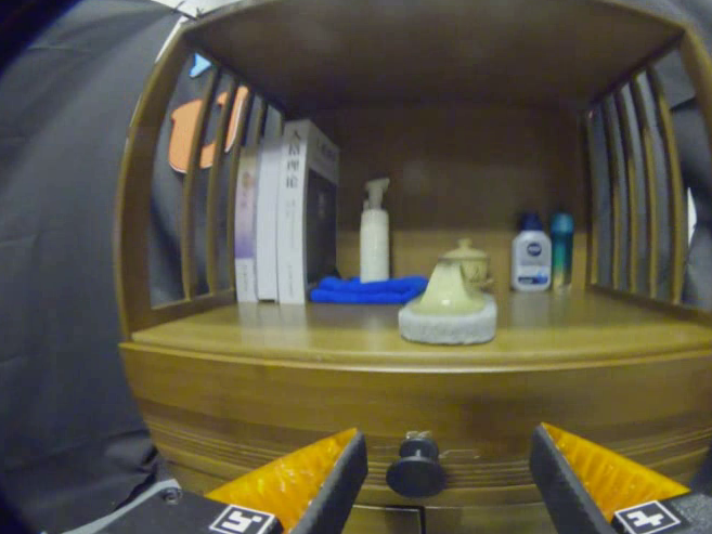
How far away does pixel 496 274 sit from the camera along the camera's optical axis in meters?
0.527

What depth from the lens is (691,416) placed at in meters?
0.153

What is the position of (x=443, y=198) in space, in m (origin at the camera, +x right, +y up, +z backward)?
(0.137, 0.129, -0.545)

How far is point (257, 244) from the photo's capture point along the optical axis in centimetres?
45.2

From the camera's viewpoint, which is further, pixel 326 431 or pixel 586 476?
pixel 326 431

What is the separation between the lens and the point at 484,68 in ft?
1.293

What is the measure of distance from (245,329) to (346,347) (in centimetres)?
11.4

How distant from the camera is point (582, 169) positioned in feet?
1.583

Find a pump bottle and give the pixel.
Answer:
[374,232]

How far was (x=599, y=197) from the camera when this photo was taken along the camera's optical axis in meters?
0.438

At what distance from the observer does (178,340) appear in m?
0.268

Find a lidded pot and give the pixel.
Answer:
(468, 264)

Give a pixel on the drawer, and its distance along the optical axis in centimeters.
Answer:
(438, 416), 20.5 centimeters

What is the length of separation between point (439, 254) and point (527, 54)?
0.379 metres

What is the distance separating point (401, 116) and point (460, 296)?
0.455 m

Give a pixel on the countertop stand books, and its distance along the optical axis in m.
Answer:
[286, 216], 0.439 m

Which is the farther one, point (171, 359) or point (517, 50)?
point (517, 50)

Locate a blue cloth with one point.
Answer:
[367, 289]

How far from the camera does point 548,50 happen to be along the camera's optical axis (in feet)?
1.001

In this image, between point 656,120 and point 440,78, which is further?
point 440,78

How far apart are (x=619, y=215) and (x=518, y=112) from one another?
0.918ft

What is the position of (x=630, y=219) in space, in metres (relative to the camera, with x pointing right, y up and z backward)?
(0.341, 0.081, -0.341)
